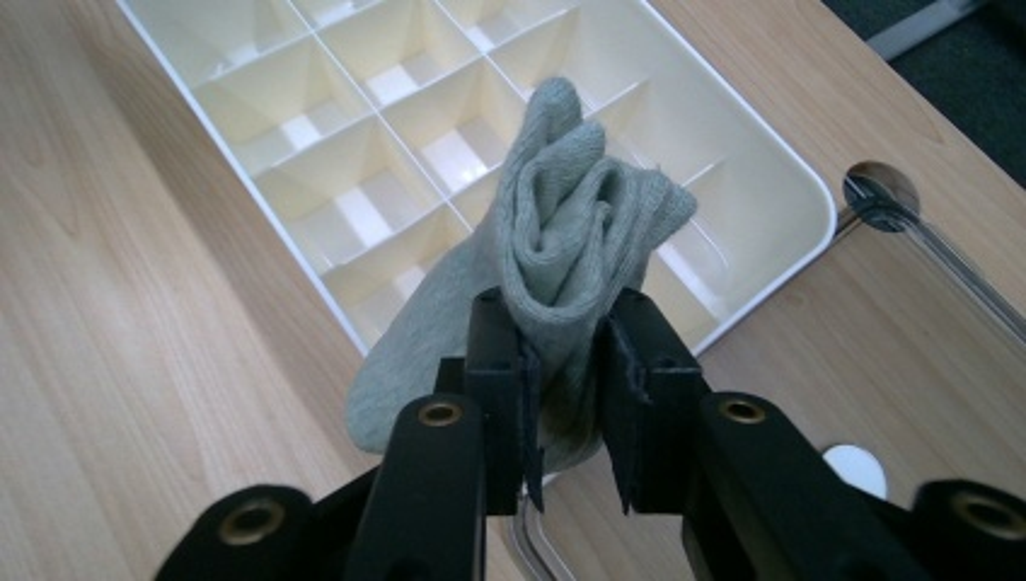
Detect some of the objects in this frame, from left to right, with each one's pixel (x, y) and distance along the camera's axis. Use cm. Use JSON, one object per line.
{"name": "white compartment organizer tray", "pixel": [373, 136], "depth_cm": 25.9}
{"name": "white round disc", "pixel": [855, 466], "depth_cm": 26.2}

